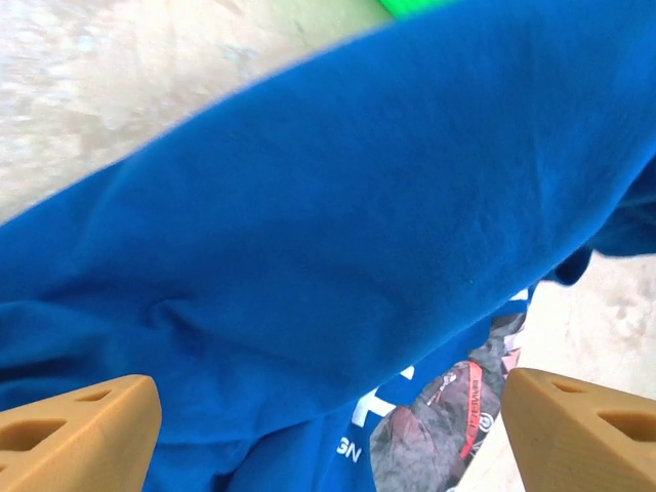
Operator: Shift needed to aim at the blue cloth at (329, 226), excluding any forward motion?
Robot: right: 0.0in; up: 0.6in
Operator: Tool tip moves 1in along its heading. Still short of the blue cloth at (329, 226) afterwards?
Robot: yes
